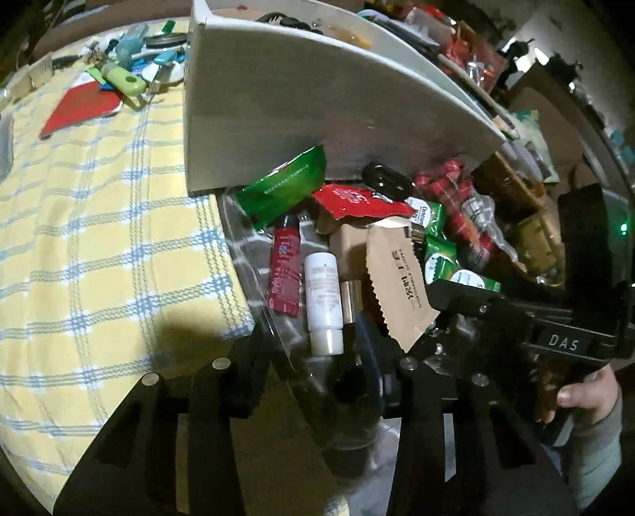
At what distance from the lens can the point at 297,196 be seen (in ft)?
0.462

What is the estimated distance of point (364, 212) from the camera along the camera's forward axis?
0.145 m

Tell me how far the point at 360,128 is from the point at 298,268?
94 millimetres

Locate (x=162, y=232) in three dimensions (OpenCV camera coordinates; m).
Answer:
(-0.088, -0.014, 0.120)

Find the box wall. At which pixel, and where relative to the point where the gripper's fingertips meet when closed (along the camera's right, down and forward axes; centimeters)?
[301,118], offset (-0.7, -10.7, -1.6)

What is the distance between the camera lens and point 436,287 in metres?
0.139

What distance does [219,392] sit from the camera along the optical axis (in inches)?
2.47

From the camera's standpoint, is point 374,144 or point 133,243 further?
point 374,144

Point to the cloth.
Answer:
[99, 237]

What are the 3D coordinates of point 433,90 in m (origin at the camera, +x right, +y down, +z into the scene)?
(0.074, -0.105, 0.116)

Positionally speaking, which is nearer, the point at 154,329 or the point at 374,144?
the point at 154,329

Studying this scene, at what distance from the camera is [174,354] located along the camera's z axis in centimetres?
9.8

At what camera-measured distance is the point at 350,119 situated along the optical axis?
126 mm

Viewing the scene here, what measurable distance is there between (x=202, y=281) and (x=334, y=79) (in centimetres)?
12.2

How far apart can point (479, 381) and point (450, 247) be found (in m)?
0.122

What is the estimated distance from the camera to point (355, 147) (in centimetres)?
15.3

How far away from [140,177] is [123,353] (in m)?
0.110

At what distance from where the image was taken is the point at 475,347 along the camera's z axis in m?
0.175
